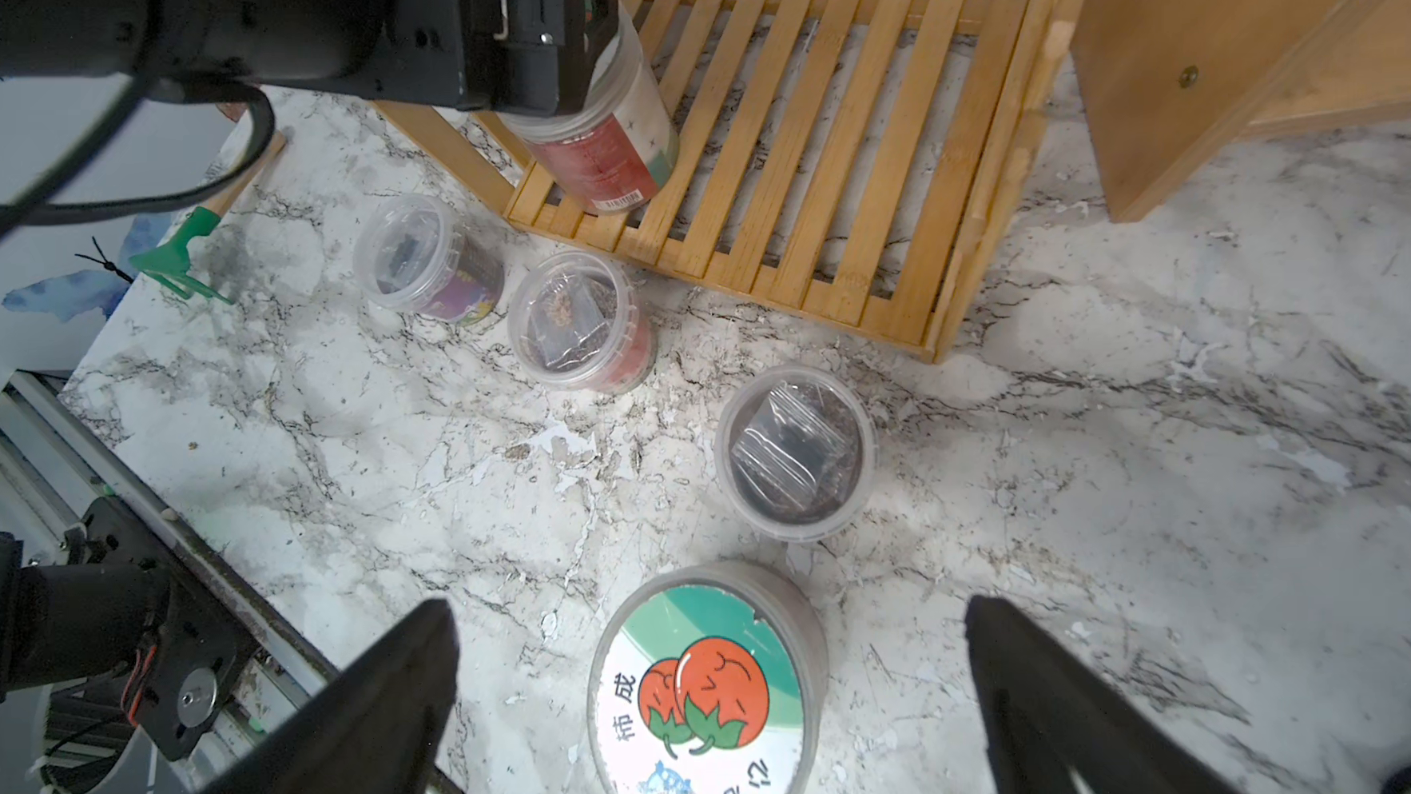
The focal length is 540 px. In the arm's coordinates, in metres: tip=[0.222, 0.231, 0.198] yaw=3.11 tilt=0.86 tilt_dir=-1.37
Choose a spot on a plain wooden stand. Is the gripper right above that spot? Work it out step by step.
Plain wooden stand: pixel (1272, 15)
Spot straight below the gripper: (794, 584)
Offset right in the picture: about 0.180 m
Offset up in the picture: about 0.174 m
Picture right, in the arm's axes = (cos(yaw), sin(yaw)) = (cos(3.11), sin(3.11)) = (-1.000, 0.032)
Picture up, in the arm's axes = (-sin(yaw), cos(yaw)) = (-0.032, -1.000)
Move = offset right * picture right + offset up * picture up = 0.180 * (-1.000, 0.032) + 0.174 * (-0.032, -1.000) = (-0.186, -0.168) m
New position = tip + move = (0.222, 0.231) + (-0.186, -0.168) = (0.036, 0.063) m
Length of the move = sqrt((-0.186)^2 + (-0.168)^2) = 0.251 m
Lined up (within 0.02 m)? 0.251 >= 0.02, so no
